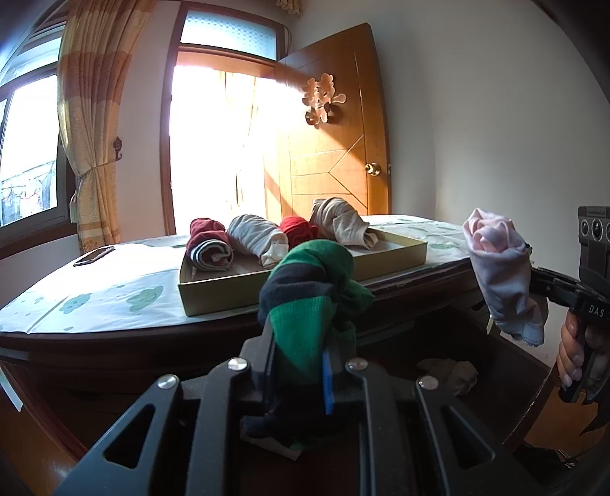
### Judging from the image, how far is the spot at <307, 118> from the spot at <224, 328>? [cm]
~136.4 cm.

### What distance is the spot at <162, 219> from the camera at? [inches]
~41.0 in.

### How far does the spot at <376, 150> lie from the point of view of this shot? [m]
~1.000 m.

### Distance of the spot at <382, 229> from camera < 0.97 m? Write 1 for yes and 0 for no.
1

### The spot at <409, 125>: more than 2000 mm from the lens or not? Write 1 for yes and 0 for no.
0

